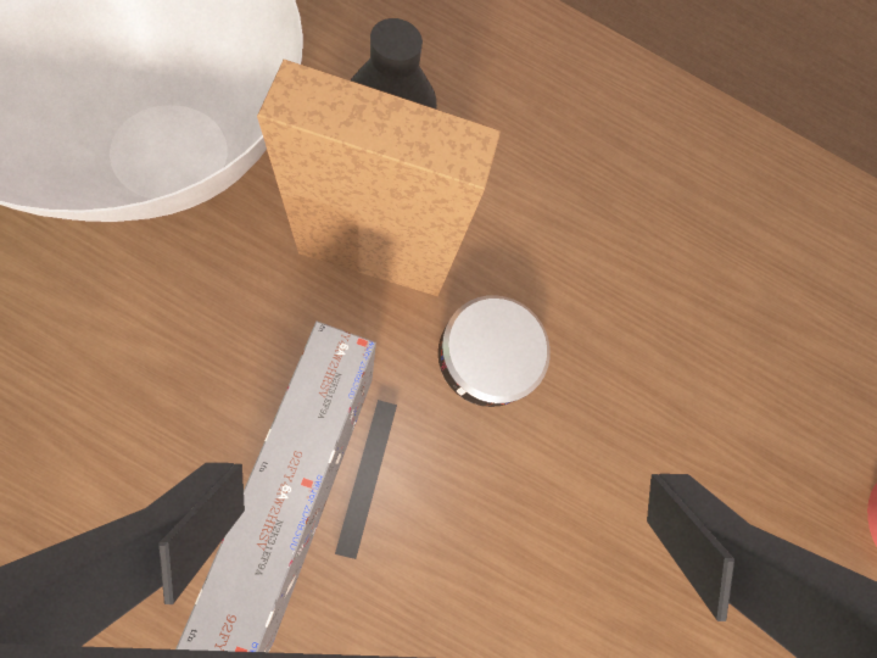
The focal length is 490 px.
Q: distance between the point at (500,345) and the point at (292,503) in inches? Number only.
7.6

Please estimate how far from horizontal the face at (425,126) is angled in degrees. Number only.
0

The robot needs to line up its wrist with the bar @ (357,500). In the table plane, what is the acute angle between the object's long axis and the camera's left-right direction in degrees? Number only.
76

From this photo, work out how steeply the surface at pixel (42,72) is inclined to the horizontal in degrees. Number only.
54

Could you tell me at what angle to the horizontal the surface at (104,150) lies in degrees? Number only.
47

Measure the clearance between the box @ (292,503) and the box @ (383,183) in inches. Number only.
3.2

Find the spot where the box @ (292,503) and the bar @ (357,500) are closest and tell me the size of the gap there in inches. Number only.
0.4

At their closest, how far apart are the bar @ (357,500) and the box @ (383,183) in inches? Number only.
3.8

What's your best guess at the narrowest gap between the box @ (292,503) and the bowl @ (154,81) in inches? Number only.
4.2

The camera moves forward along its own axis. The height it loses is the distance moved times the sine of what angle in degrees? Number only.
72

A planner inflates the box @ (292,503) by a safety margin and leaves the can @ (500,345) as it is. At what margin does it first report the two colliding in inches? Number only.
2.2

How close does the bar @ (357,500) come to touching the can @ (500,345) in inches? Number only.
1.7

